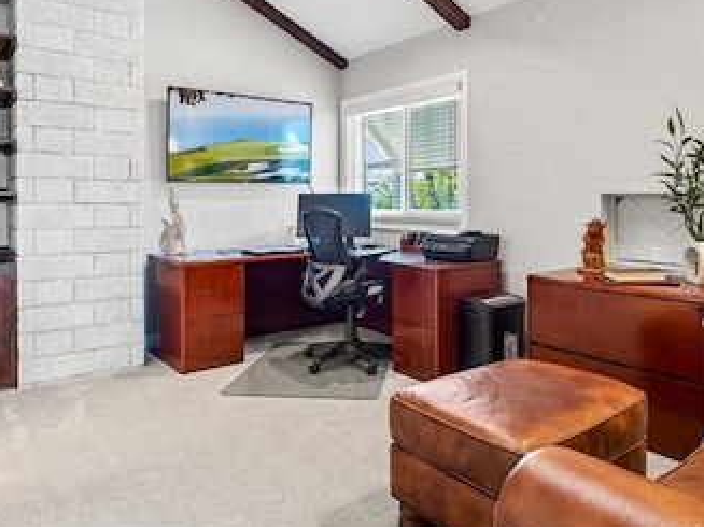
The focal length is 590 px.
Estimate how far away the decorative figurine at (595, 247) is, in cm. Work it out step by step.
Edge pixels: (593, 218), (593, 277)
Physical size ≈ 29.4 cm
Apparent size = 277 − 218 = 59 px
Depth = focal length × physical size / apparent size = 590 × 29.4 / 59 = 294.0 cm
